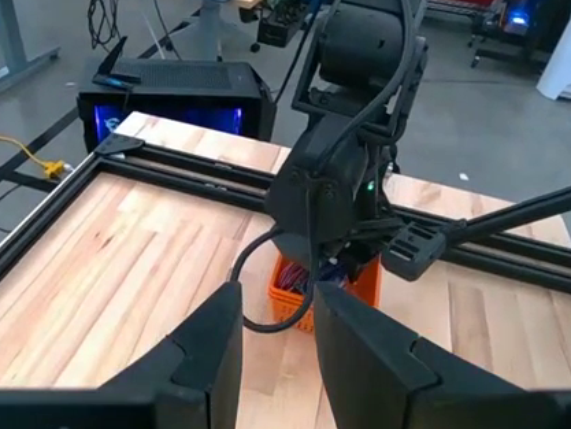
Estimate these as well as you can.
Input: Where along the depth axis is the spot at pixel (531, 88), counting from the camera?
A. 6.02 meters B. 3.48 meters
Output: B.
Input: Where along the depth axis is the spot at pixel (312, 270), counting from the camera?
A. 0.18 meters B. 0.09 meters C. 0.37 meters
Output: C.
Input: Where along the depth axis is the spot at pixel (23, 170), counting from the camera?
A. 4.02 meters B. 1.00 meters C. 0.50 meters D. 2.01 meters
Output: D.
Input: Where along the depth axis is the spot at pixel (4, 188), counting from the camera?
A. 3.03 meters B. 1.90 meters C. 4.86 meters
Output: B.
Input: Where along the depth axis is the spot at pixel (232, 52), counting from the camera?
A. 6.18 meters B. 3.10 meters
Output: B.
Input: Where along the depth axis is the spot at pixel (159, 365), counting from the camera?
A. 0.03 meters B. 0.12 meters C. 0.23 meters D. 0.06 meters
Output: D.
